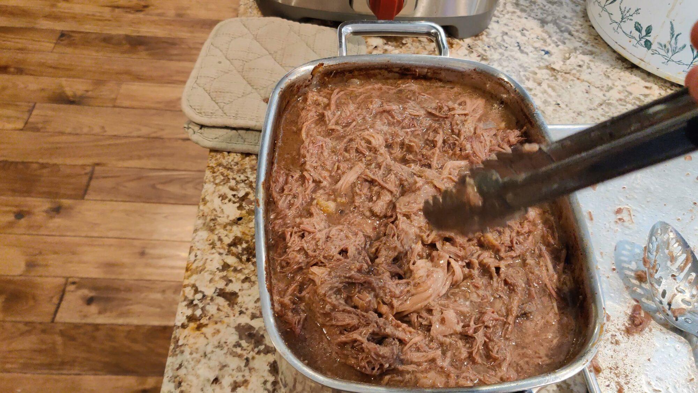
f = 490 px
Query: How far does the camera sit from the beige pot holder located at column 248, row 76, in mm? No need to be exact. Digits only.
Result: 624
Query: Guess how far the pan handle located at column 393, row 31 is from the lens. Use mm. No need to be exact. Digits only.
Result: 566
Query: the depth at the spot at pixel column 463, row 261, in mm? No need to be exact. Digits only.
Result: 470
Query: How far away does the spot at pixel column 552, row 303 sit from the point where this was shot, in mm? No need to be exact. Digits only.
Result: 456
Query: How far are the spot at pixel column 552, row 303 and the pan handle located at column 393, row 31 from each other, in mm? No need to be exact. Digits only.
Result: 341
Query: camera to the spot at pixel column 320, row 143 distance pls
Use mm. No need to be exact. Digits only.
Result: 536
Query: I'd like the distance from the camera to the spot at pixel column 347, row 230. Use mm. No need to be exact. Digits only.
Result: 479
